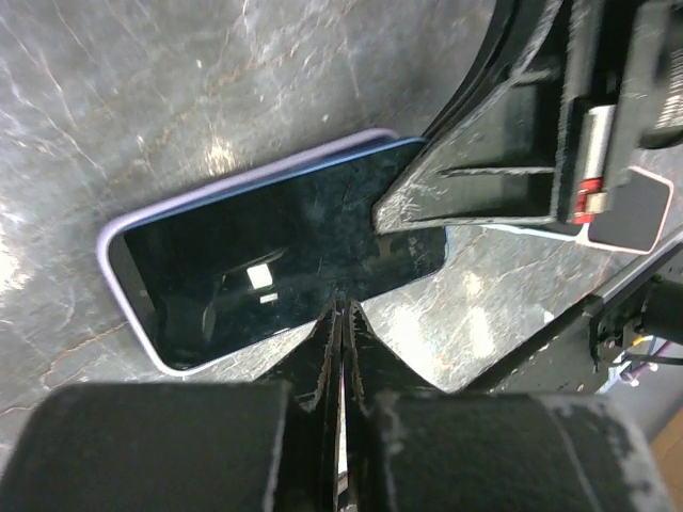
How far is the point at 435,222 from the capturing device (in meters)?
0.193

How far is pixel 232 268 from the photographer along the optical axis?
18.3 centimetres

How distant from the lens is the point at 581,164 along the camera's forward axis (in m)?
0.167

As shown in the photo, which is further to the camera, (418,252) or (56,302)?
(418,252)

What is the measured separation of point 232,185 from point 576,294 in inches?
13.40

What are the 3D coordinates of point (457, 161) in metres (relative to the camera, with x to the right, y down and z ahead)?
(0.048, -0.042, 0.182)

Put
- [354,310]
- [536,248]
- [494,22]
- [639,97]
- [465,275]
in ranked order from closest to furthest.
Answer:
[354,310]
[639,97]
[494,22]
[465,275]
[536,248]

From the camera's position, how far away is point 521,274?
1.086 ft

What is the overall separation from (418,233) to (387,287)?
3.2cm

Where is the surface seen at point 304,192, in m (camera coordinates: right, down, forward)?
(-0.019, -0.029, 0.183)

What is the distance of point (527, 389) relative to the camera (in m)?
0.372

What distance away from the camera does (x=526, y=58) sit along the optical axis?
0.156m

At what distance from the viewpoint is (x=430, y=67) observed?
236 millimetres

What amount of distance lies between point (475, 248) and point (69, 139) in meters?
0.240

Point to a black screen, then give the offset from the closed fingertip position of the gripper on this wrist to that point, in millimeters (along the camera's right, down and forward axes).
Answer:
(267,256), offset (-34, -19, 38)

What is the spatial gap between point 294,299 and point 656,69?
0.575 ft

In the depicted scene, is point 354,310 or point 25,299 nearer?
point 354,310

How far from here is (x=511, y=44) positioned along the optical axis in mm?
164
